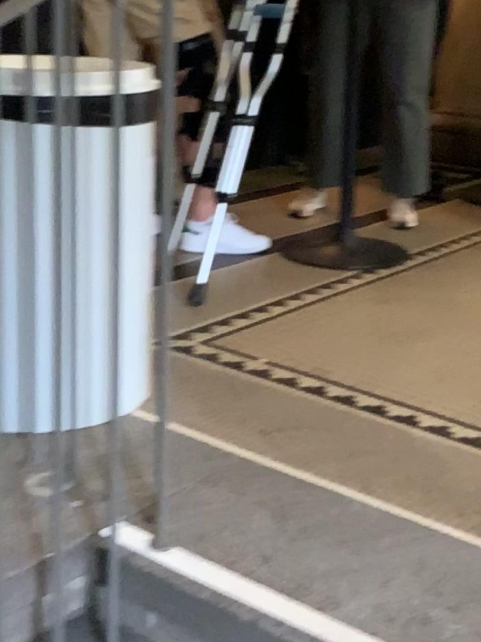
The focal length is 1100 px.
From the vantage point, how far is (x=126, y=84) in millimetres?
2167

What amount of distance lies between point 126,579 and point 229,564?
165 mm

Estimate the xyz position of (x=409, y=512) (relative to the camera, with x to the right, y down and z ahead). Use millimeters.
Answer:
(297, 333, 1976)

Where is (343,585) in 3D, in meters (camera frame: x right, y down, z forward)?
(0.16, 0.40, 1.76)

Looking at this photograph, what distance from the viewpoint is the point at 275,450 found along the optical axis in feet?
7.29

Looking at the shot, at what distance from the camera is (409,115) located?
4.05 meters

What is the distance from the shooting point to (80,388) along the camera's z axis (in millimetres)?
2269

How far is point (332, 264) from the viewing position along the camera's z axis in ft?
11.6

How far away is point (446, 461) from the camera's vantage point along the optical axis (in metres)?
2.19

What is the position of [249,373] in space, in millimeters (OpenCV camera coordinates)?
(23, 121, 2619)

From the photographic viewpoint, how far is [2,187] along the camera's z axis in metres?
2.12

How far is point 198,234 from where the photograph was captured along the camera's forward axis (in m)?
3.42

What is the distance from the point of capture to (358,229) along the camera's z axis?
3973 mm
